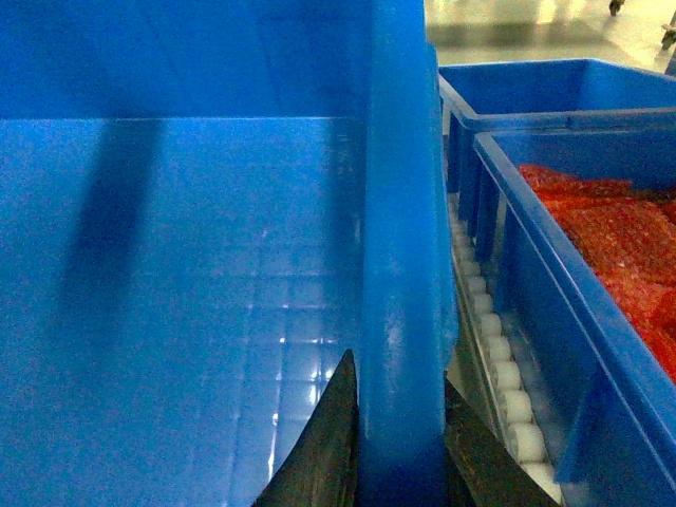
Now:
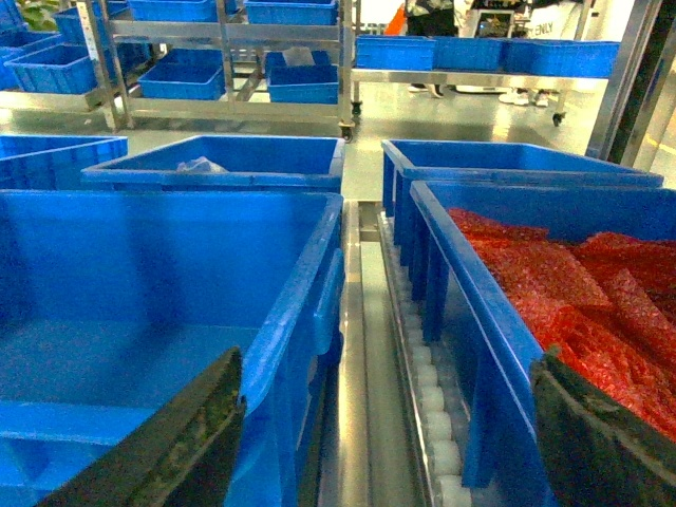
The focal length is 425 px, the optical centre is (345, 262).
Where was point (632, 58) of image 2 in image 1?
out of view
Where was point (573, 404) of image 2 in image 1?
on the gripper
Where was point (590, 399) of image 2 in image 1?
on the gripper
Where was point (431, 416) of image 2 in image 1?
[515, 427]
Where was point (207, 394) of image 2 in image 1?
on the gripper
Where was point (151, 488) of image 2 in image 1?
on the gripper
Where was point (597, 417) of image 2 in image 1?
on the gripper
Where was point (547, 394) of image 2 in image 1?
on the gripper
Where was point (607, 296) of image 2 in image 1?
out of view
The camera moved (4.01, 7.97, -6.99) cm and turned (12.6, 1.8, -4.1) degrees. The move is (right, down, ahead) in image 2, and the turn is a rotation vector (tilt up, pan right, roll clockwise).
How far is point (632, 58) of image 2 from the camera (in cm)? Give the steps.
Match in image 1: out of view, so can't triangulate
Depth ≈ 70.9 cm
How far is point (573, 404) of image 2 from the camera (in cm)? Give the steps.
Match in image 1: it moves with the camera, so can't triangulate
Depth ≈ 8.1 cm
